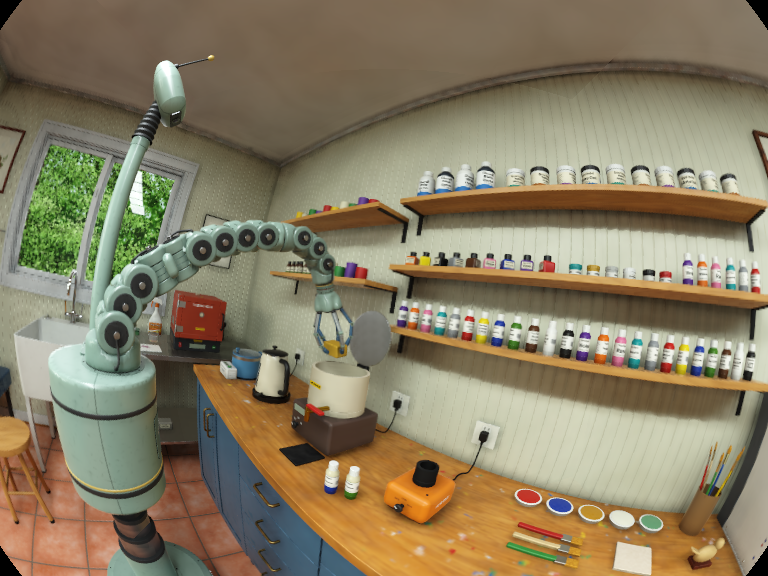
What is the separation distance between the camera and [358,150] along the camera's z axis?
1.504 metres

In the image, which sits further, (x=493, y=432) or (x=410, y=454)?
(x=410, y=454)

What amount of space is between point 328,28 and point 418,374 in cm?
147.3

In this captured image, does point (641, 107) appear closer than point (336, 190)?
Yes

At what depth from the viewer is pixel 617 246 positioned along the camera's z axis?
2.046 feet

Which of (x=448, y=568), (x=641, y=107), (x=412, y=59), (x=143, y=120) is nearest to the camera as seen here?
(x=448, y=568)

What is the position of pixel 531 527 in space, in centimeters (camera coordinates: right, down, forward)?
(36.5, 59.3, 43.8)

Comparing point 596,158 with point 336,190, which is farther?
point 336,190

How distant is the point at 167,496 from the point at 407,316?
5.835ft

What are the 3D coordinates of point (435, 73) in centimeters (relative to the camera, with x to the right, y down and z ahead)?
(23.7, -98.7, 100.4)

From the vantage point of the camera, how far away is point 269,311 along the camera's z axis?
1.880 m

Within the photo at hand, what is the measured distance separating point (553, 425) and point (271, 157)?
8.411 feet

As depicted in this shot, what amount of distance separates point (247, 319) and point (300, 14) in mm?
2143

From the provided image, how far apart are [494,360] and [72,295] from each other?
8.096ft

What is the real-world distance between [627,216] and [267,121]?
6.601ft

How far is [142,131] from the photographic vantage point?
1.473ft

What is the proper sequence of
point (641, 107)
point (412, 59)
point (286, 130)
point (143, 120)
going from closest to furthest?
point (143, 120)
point (641, 107)
point (412, 59)
point (286, 130)

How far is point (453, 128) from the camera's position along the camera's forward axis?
3.561 feet

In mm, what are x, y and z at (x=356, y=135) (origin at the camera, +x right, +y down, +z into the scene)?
(-171, -949, 1553)

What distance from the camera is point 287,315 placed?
1699 millimetres

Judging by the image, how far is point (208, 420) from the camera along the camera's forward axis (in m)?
0.979

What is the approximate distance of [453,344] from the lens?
801 mm

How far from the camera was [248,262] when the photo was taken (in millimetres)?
2111
